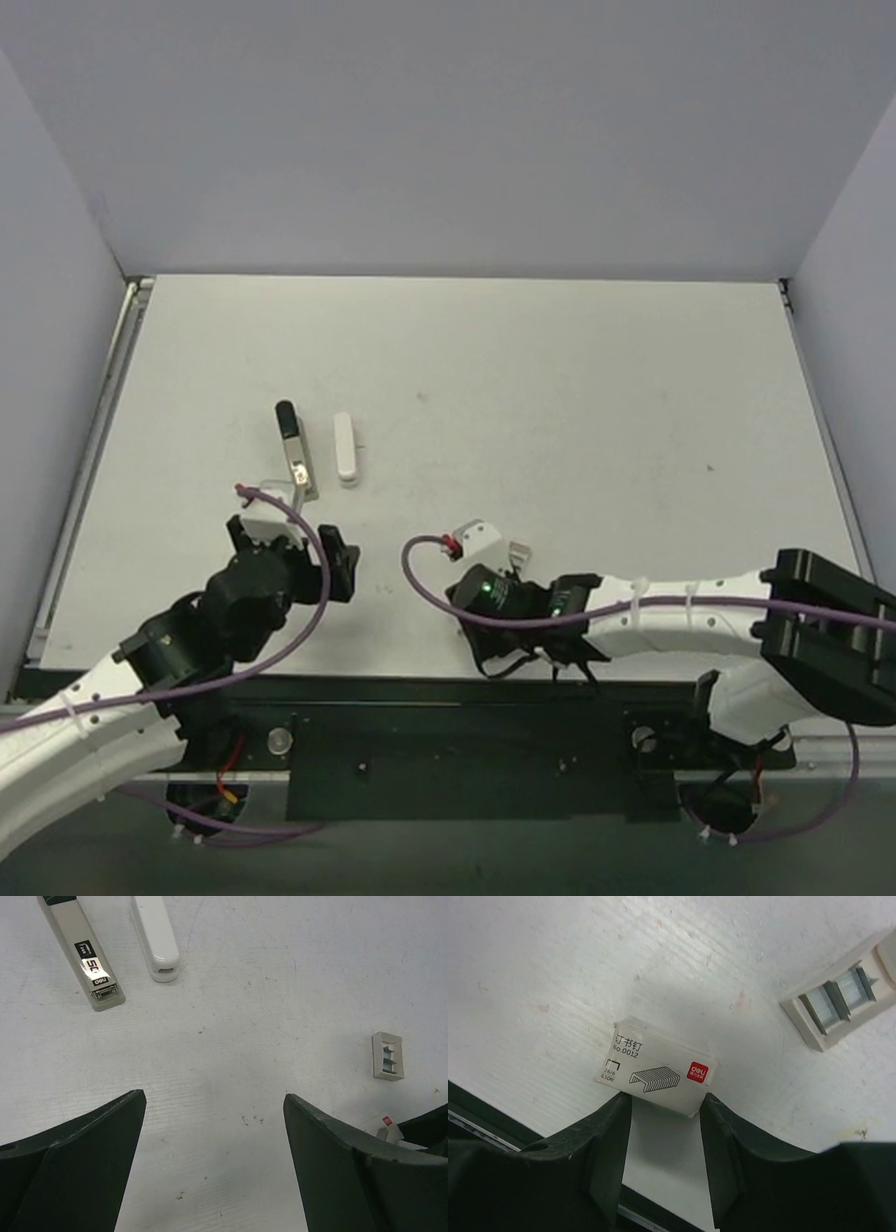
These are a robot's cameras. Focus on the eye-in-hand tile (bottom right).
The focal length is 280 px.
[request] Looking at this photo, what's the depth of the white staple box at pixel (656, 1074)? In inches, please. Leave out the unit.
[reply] 5.2
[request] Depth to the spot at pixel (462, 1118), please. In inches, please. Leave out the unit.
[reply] 6.3
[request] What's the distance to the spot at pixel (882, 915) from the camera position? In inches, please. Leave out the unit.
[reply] 4.9
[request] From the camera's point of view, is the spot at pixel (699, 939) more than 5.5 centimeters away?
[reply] Yes.
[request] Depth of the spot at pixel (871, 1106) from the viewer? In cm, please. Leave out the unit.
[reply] 14.8
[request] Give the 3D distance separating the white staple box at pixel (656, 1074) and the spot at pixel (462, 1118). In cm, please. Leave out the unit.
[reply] 12.3
